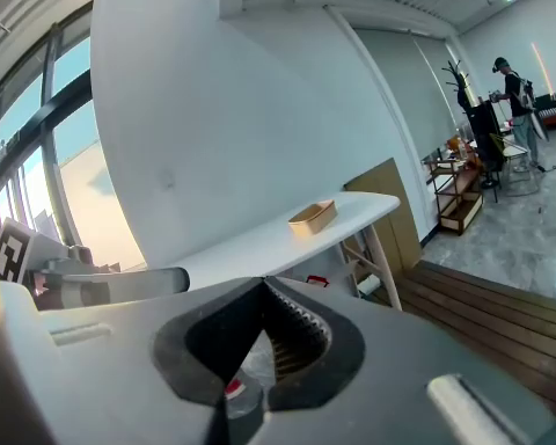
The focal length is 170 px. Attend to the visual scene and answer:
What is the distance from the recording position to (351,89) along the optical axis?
3.754ft

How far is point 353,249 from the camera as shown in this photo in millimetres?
1283

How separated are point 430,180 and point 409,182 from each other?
2.500 ft

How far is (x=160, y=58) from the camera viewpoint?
764 mm

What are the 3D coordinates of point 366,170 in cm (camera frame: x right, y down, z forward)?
(69.8, -38.5, 125.3)

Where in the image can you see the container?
(311, 216)

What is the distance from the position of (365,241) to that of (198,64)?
179.7 centimetres

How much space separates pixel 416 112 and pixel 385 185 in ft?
4.303

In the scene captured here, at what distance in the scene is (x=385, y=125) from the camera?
1265 millimetres

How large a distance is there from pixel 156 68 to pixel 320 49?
4.336ft

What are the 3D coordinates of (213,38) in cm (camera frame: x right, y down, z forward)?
(-46.9, -135.3, 82.5)

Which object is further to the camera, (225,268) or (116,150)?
(116,150)

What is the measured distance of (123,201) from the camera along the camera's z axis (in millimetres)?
886

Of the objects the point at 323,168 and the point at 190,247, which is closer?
the point at 190,247

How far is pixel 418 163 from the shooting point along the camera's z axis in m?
1.379

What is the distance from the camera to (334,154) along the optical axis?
3.843ft

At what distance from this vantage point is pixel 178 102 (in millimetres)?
873

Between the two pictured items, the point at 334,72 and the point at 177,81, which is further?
the point at 334,72
